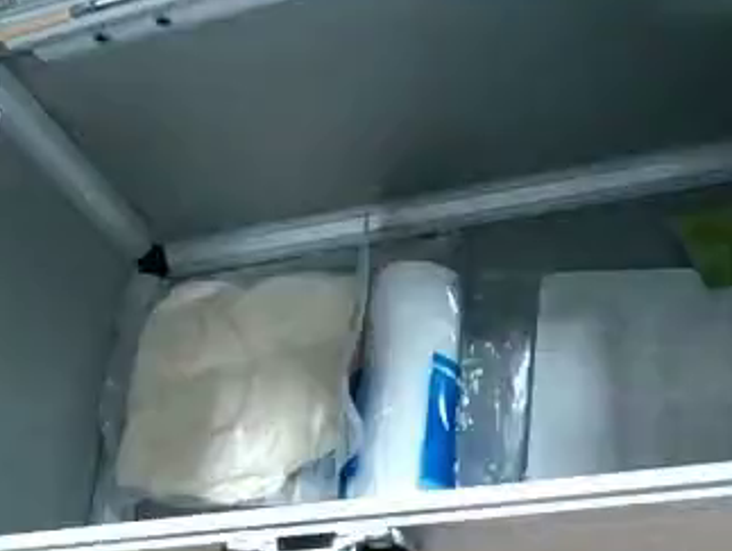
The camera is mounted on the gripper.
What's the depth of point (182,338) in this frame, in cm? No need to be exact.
31 cm.
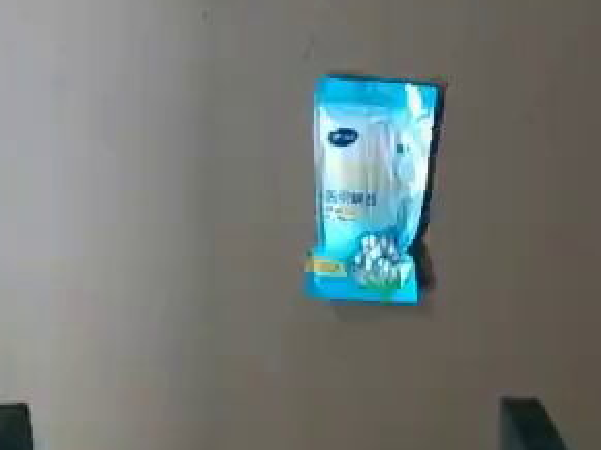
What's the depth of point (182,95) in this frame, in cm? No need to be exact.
62 cm.
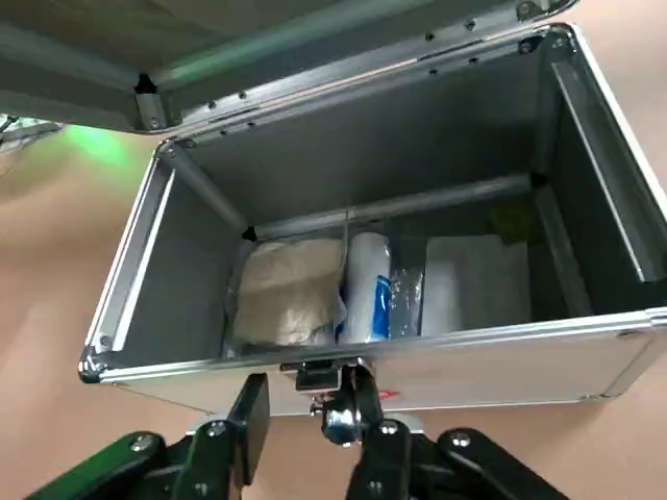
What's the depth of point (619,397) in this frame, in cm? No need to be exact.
21 cm.
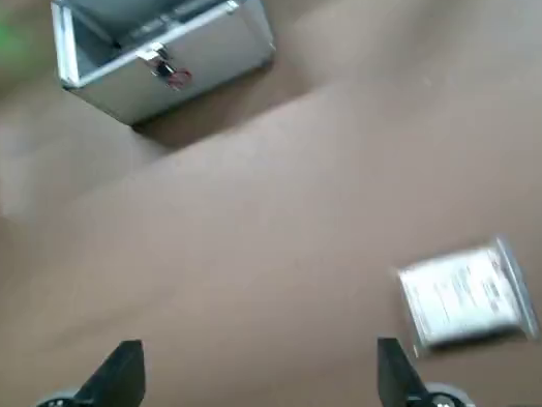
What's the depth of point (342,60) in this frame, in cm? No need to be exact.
50 cm.
